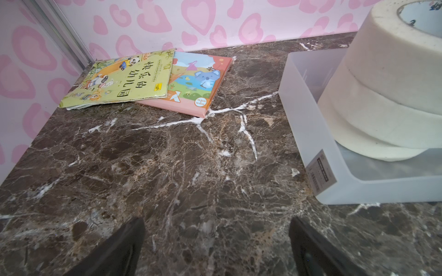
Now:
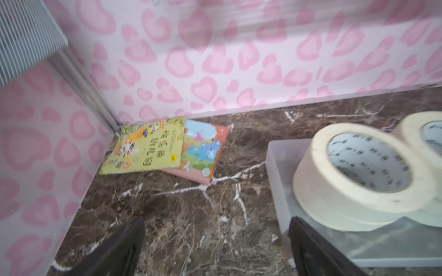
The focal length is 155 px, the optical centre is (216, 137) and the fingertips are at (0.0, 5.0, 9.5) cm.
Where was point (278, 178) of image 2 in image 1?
[307, 90]
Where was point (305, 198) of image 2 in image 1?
[345, 113]
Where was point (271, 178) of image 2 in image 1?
[289, 103]
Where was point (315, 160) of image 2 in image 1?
[383, 27]
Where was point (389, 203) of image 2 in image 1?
out of view
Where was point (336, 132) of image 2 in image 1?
[407, 1]
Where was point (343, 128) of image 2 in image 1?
out of view
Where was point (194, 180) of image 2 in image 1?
[185, 113]
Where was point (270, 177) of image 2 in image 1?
[286, 105]
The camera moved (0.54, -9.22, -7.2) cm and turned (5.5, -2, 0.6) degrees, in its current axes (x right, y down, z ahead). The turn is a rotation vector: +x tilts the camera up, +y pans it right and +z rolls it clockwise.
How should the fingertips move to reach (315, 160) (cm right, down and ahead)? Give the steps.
In image 1: (383, 27)
Lens distortion: small
Corrected for the turn = (383, 27) rotated by (-5.5, 2, -0.6) degrees = (383, 43)
Shift in y = 43 − 160 = -117 px
Pixels from centre = 43 − 137 = -94 px
Depth = (focal length × move down − pixels from centre × move ahead) / shift = (155 × (-9.22) − (-94) × (-7.2)) / (-117) = (-1429.1 − 676.8) / (-117) = -2105.9 / (-117) = 18.0 cm
Right of the camera = (x − centre x) × depth / focal length = (315 − 216) × 18.0 / 155 = 11.5 cm
Down from the camera = (y − centre y) × depth / focal length = (160 − 137) × 18.0 / 155 = 2.7 cm
From the fingertips = (right, down, depth) − fingertips = (11.5, 2.7, 18.0) − (0.0, 5.0, 9.5) = (11.5, -2.3, 8.5) cm
If I closed now, would that point be between the fingertips? no
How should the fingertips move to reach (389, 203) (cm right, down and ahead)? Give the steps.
In image 1: out of view, so can't triangulate
Estimated depth ≈ 15.3 cm
Right of the camera ≈ 17.2 cm
Down from the camera ≈ 6.2 cm
From the fingertips = (right, down, depth) − fingertips = (17.2, 6.2, 15.3) − (0.0, 5.0, 9.5) = (17.2, 1.2, 5.8) cm
If I closed now, would that point be between the fingertips? no
